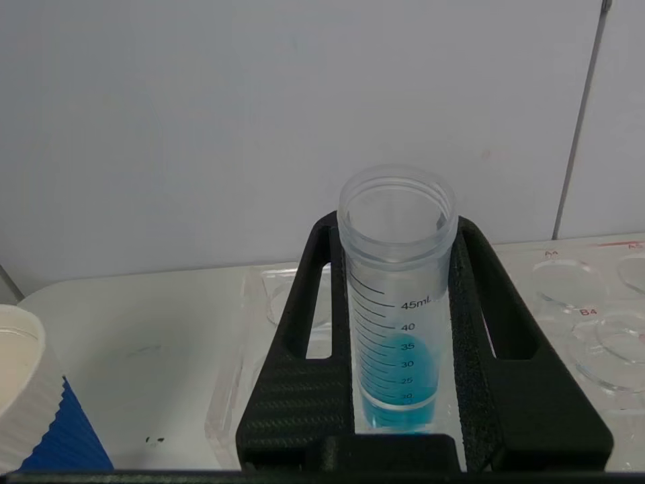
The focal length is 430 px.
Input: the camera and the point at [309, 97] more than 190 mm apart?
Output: Yes
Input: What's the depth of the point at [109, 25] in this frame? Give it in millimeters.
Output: It's roughly 265 mm from the lens.
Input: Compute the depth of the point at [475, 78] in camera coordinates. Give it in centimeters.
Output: Estimated at 26.3 cm.
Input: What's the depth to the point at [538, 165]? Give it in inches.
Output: Close to 11.7 in.
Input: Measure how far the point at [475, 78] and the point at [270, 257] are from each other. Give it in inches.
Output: Around 8.1 in, point to point.
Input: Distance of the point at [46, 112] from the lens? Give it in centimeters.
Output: Somewhere near 30.6 cm.
